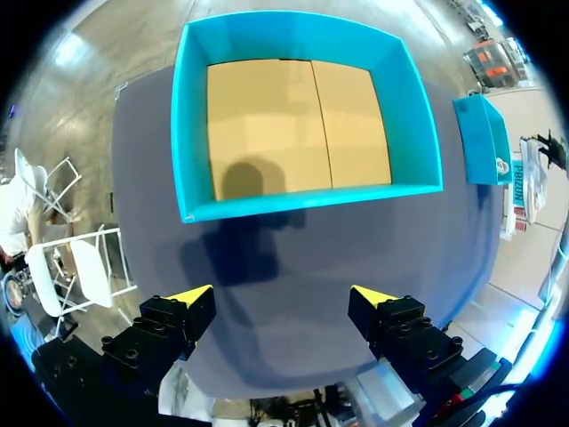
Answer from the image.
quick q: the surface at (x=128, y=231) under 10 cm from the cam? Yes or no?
No
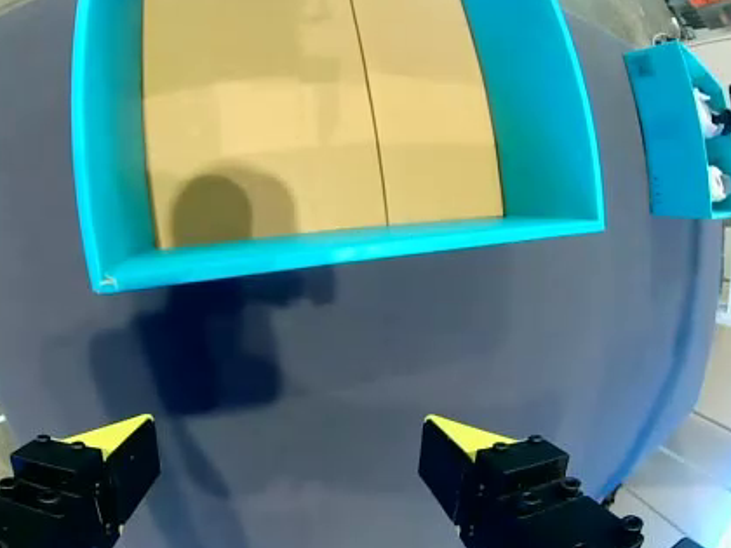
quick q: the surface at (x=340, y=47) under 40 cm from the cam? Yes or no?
Yes
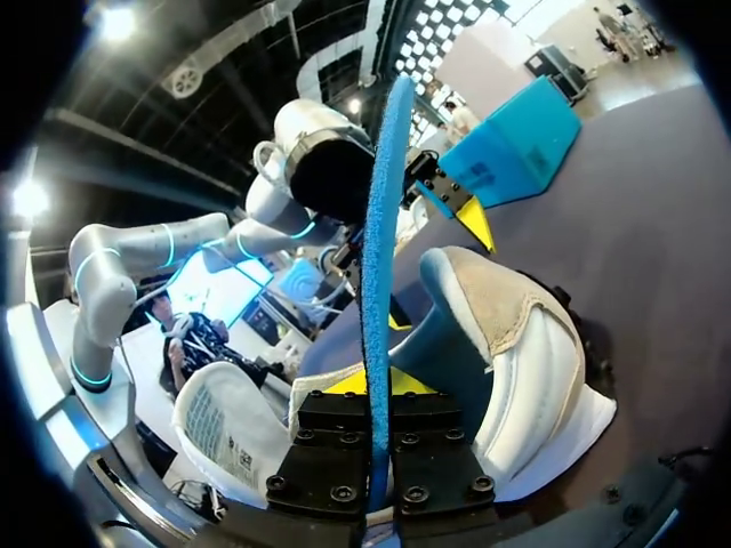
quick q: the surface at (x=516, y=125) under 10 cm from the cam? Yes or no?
No
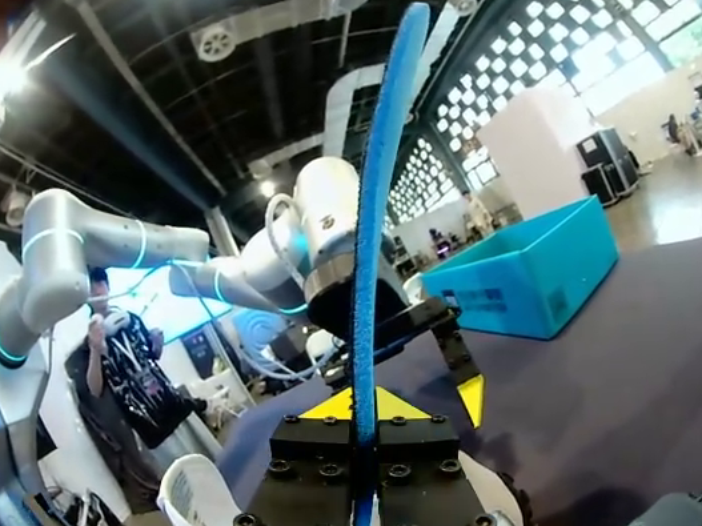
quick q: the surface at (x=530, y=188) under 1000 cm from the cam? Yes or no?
Yes
